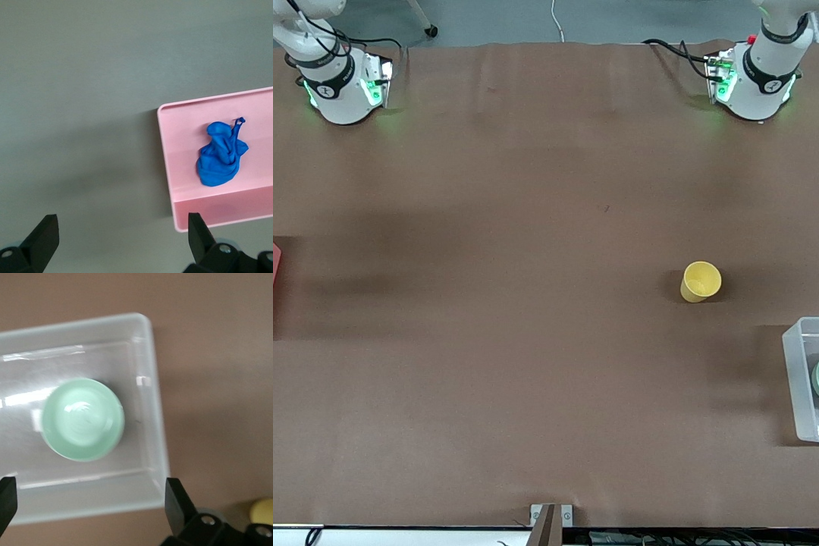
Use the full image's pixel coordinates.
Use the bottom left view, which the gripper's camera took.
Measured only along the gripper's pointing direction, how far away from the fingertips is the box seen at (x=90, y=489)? 21.2 cm
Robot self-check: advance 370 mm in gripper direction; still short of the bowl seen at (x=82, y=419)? nope
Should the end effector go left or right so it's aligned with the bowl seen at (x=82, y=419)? left
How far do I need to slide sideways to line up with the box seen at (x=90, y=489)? left by 1.5 cm
